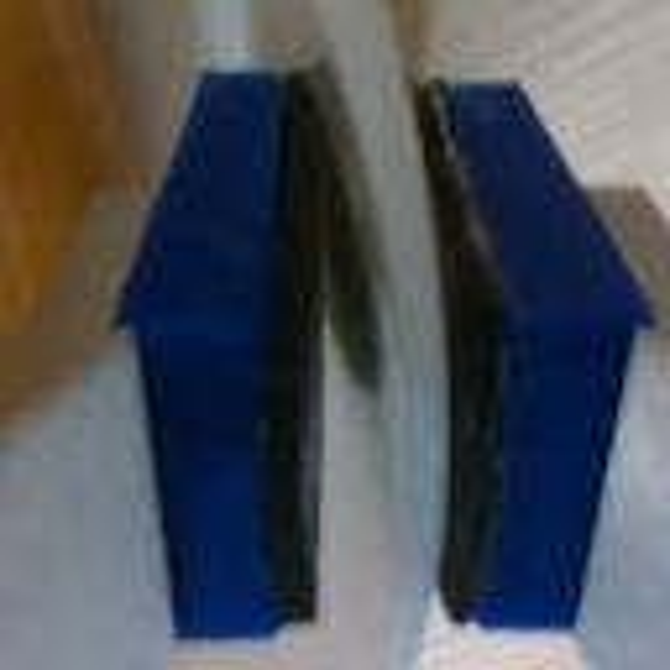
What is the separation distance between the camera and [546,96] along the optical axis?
0.093 metres

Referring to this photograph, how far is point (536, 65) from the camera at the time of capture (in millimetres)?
91

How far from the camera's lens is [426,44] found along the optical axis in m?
0.089

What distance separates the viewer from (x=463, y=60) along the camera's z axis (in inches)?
3.50

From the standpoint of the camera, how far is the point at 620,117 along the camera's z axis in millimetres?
95

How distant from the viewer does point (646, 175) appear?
99 mm

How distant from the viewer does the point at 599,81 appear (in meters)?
0.092

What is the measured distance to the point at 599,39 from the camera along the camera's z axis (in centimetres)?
9.0

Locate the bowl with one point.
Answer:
[369,316]
